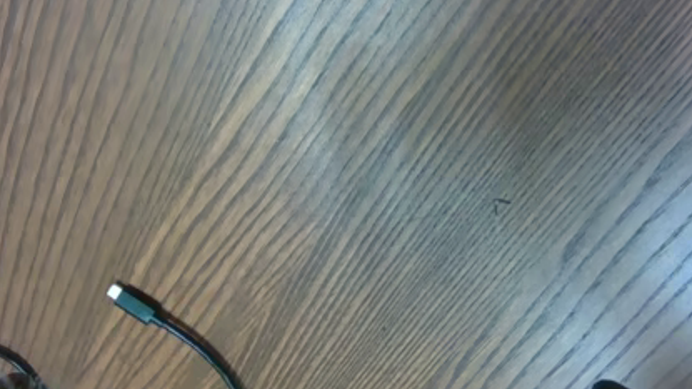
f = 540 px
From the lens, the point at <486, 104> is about 9.2 inches away.
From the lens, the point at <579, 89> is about 8.9 inches away.
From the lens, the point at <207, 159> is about 10.4 inches away.
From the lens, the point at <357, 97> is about 9.6 inches away.
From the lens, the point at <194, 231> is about 11.0 inches away.
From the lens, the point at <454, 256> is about 10.2 inches away.
